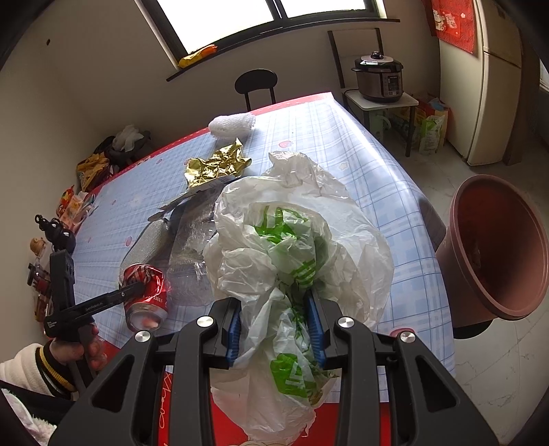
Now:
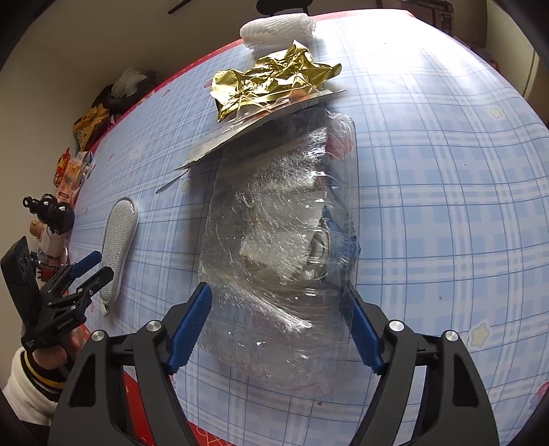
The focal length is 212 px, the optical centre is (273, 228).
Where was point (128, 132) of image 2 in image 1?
[129, 186]
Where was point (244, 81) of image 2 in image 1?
[203, 168]
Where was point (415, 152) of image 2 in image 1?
hidden
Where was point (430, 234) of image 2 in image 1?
hidden
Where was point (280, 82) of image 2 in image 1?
[221, 171]
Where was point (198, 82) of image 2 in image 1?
[181, 159]
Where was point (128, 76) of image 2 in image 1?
[128, 132]
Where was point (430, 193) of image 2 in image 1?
hidden
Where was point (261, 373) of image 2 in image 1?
[183, 289]
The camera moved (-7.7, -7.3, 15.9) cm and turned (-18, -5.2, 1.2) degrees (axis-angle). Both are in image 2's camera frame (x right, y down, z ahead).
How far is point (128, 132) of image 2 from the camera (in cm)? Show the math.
Match in image 1: (129, 186)
Lens distortion: too large to triangulate
Depth by eye: about 40.0 cm
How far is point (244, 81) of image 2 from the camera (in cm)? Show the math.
Match in image 1: (203, 168)
Lens distortion: too large to triangulate
Depth by eye: about 20.3 cm
